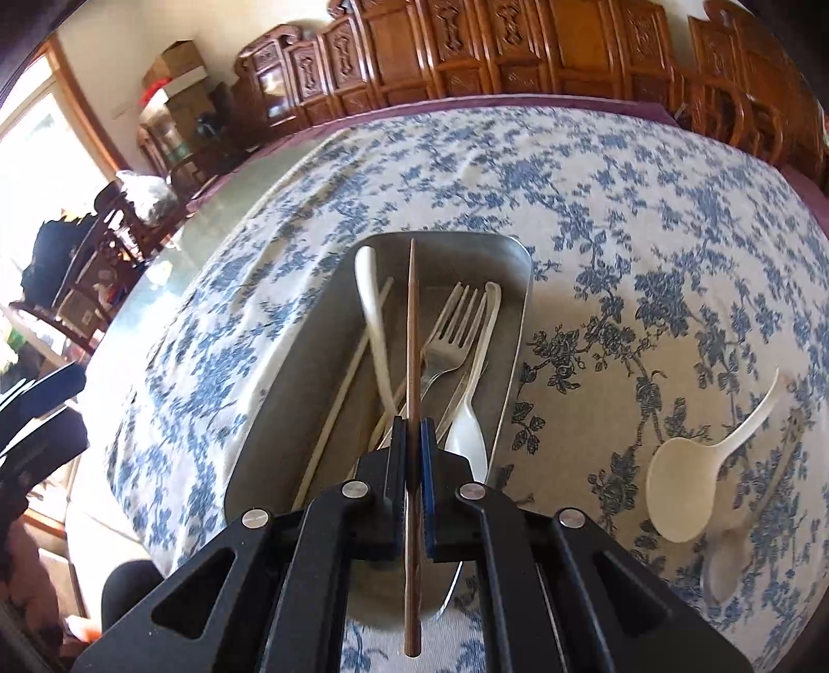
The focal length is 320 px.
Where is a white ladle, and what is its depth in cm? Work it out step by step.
Location: (367, 258)
Edges: (363, 246), (384, 408)
Apparent size = sqrt((384 - 363)^2 + (408 - 246)^2) = 163 px
Real size: about 10.2 cm
Distance from the camera = focal length * real size / apparent size = 320 * 10.2 / 163 = 20.0 cm
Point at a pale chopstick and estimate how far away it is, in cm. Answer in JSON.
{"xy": [315, 454], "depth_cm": 18.9}
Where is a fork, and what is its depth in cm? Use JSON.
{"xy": [444, 351], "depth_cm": 20.6}
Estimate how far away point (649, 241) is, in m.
0.21
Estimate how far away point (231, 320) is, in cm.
30.2
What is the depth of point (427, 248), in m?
0.21
